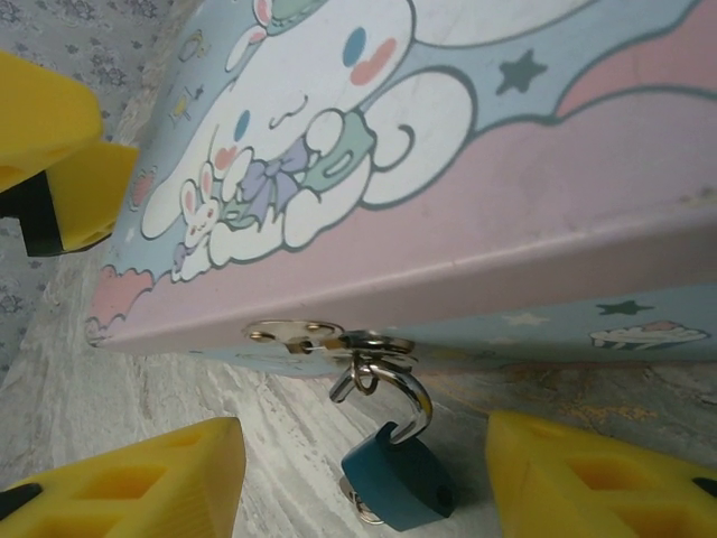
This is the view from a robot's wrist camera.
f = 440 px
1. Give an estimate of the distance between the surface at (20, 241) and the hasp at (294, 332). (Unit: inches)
26.4
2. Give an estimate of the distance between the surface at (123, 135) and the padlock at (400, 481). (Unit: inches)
22.5
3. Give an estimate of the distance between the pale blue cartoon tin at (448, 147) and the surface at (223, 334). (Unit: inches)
2.3
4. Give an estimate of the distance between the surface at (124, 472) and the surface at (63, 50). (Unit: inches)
27.9
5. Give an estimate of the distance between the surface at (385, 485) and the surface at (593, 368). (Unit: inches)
2.2
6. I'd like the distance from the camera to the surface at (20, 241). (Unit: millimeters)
580
